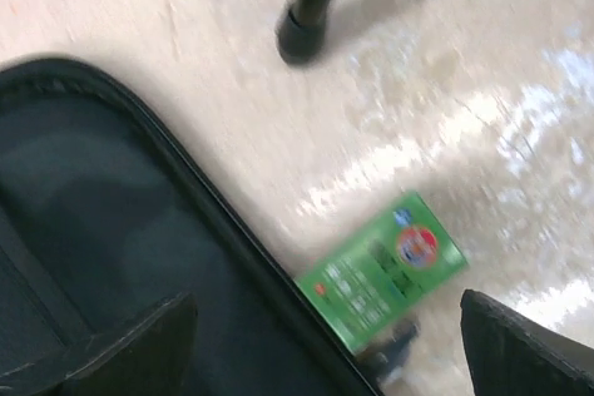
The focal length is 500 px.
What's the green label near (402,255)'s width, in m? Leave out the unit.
0.034
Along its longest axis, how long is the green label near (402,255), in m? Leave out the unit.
0.057
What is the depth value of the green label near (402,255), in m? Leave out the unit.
0.185
